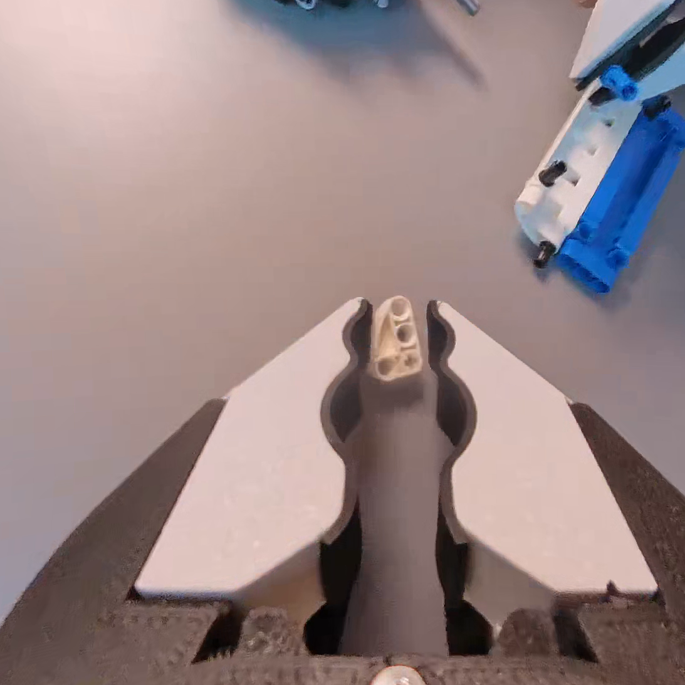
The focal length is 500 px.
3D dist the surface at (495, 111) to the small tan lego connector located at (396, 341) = 10.1 cm
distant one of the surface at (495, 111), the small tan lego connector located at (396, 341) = The surface at (495, 111)
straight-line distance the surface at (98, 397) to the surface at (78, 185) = 5.9 cm
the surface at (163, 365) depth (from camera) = 14.5 cm
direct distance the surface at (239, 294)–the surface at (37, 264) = 5.1 cm
